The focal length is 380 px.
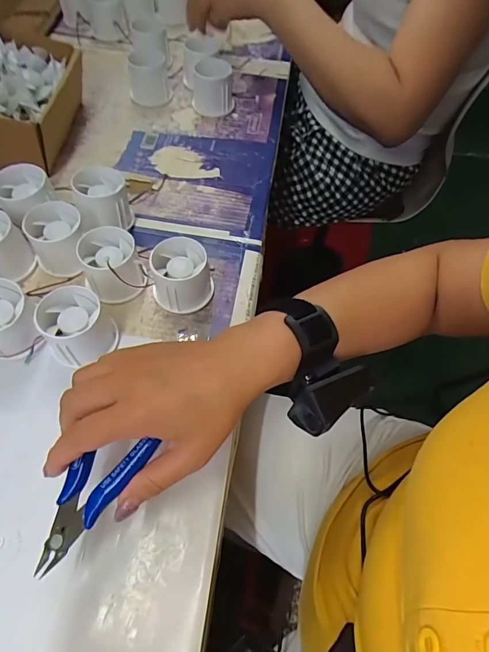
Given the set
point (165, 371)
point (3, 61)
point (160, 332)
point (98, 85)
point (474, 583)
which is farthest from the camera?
point (98, 85)

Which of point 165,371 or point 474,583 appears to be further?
point 165,371

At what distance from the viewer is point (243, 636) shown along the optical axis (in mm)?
810

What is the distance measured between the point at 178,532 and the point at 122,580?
46 millimetres

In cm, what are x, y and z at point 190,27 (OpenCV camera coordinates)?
(-7.9, -43.8, 56.2)

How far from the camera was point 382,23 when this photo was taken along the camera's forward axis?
23.07 inches

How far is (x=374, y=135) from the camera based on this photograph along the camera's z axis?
65.9 cm

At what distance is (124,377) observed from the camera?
9.71 inches

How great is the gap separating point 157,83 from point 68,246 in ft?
0.98

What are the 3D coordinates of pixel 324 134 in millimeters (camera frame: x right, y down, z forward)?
(145, -348, 694)

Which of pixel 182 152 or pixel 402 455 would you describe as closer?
pixel 402 455

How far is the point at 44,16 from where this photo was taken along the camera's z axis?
62.0 centimetres

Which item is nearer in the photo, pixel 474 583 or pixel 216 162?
pixel 474 583

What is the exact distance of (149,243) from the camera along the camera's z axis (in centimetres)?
41.5

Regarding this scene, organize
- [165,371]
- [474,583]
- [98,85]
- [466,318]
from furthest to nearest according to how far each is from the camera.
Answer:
[98,85] → [466,318] → [165,371] → [474,583]

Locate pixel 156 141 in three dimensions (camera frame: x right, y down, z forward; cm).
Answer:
(-11.5, -24.0, 49.8)

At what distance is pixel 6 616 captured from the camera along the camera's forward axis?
0.25m

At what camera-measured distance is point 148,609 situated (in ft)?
0.85

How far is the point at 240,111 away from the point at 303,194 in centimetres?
21.9

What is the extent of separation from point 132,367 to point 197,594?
163 mm

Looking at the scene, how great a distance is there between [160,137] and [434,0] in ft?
1.15

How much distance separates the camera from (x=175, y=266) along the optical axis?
0.35 m

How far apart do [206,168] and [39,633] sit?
46.4 centimetres
